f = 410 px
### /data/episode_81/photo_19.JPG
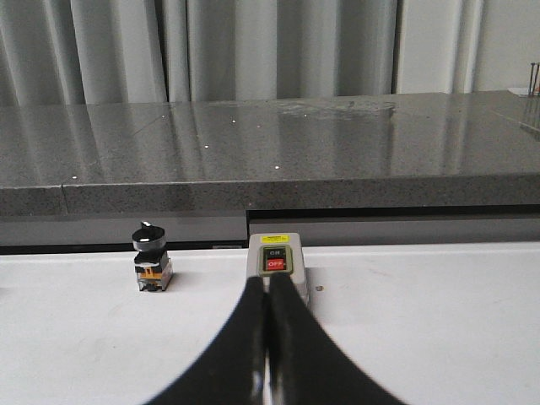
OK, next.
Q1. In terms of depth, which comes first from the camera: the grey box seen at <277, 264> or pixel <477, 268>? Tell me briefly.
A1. the grey box seen at <277, 264>

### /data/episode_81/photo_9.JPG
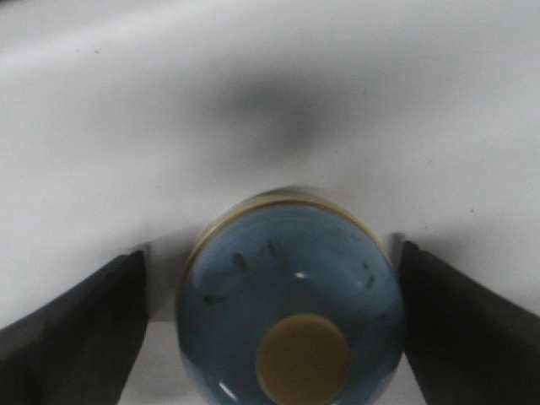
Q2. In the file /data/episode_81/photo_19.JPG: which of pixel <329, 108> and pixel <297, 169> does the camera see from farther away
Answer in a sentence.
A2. Pixel <329, 108> is more distant.

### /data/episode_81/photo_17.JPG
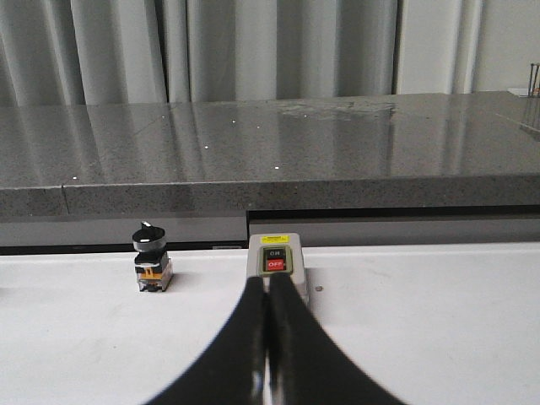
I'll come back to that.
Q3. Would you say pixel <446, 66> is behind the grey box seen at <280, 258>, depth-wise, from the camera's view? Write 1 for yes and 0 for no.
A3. 1

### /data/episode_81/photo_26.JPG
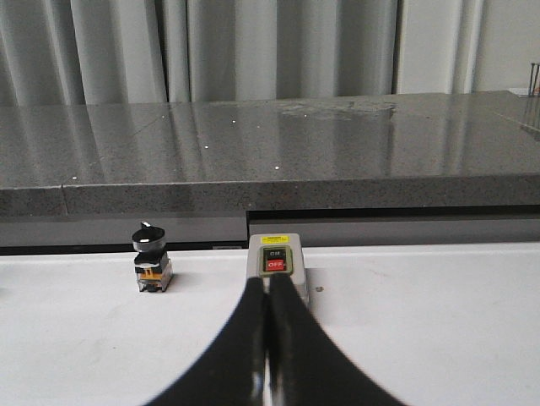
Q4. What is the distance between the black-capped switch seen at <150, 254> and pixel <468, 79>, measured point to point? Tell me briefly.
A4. Best guess: 937mm.

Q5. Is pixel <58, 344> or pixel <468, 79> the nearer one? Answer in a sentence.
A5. That would be pixel <58, 344>.

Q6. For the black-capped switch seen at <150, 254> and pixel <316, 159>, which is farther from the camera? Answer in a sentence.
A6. Pixel <316, 159>, it's more distant.

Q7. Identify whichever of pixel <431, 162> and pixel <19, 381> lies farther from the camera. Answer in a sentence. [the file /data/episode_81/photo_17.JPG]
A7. Pixel <431, 162>, it's more distant.

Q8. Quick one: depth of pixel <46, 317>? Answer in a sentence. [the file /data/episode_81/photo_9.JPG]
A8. That's 76mm.

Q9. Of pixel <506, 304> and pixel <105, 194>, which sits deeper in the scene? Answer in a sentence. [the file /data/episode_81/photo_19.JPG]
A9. Pixel <105, 194> is further.

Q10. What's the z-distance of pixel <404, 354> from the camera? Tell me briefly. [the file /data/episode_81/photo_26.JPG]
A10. Roughly 363mm.

